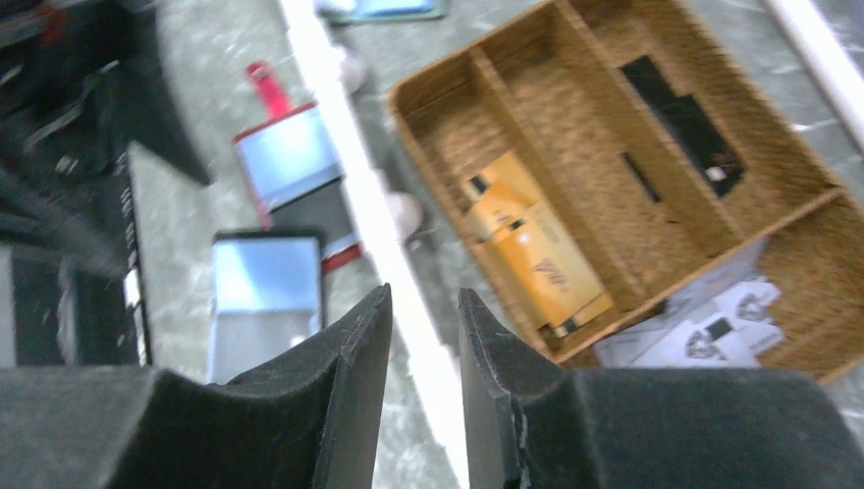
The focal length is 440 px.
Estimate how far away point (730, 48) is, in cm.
41.1
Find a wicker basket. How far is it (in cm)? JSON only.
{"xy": [529, 94], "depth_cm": 41.5}
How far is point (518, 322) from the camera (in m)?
0.331
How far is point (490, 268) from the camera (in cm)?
32.4
